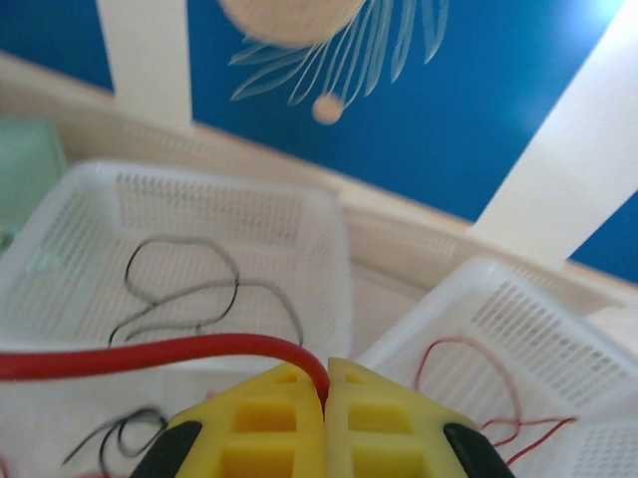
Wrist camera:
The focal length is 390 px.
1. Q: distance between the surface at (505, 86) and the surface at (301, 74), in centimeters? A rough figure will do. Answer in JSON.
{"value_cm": 22}
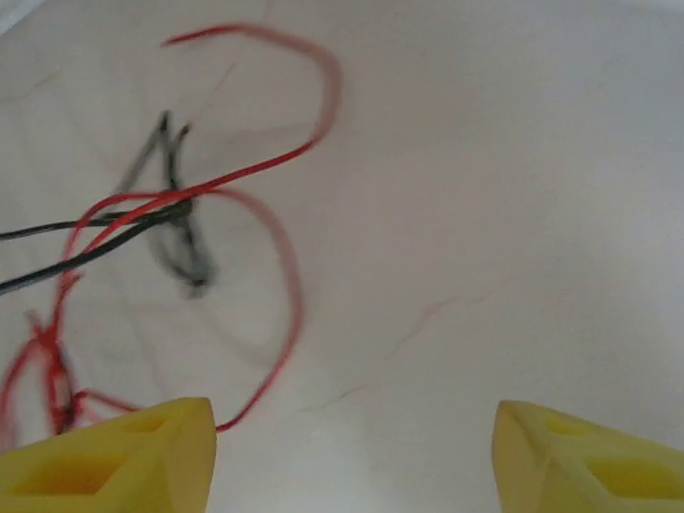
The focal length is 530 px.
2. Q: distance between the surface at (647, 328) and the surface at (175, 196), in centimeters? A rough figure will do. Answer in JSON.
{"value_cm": 23}
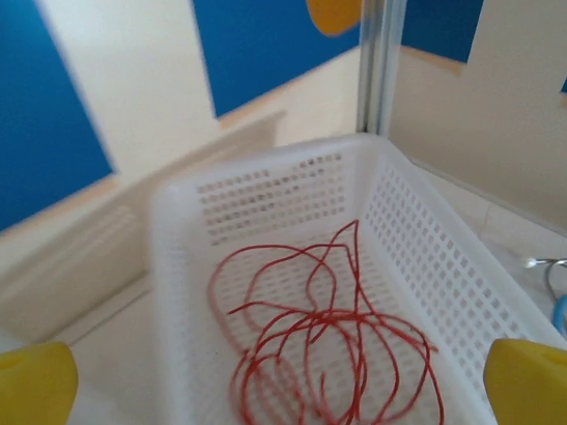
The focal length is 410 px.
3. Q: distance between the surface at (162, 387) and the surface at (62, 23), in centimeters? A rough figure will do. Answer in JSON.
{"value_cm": 28}
